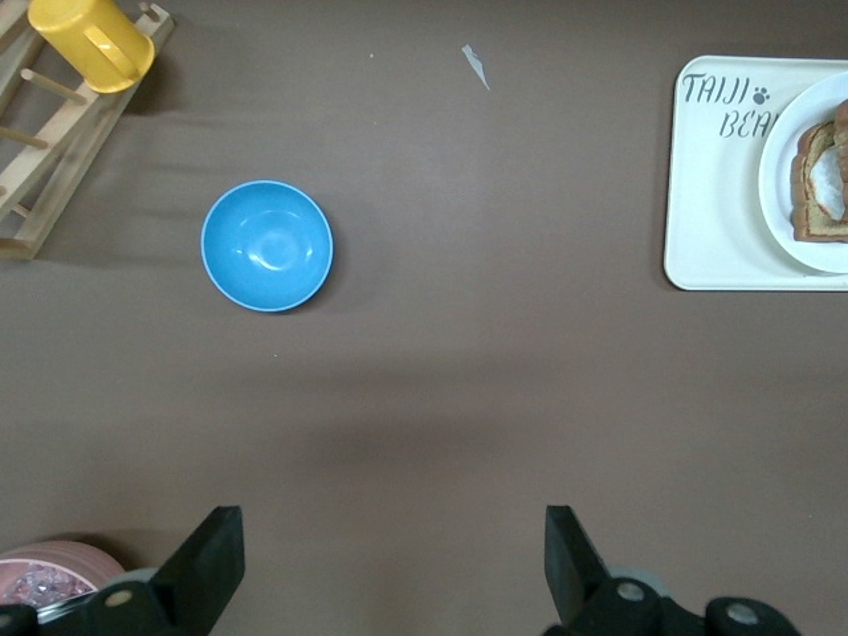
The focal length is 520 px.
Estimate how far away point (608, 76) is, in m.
0.577
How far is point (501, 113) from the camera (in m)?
0.575
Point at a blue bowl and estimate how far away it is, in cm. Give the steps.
Position in the image: (266, 239)
Endpoints: (266, 180), (266, 310)
Size in pixels = 310 − 180 = 130 px
Real size ≈ 13.6 cm
Distance from the camera = focal length × real size / size in pixels = 520 × 13.6 / 130 = 54.4 cm
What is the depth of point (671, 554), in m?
0.657
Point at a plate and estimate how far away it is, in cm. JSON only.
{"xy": [814, 106], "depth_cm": 58.9}
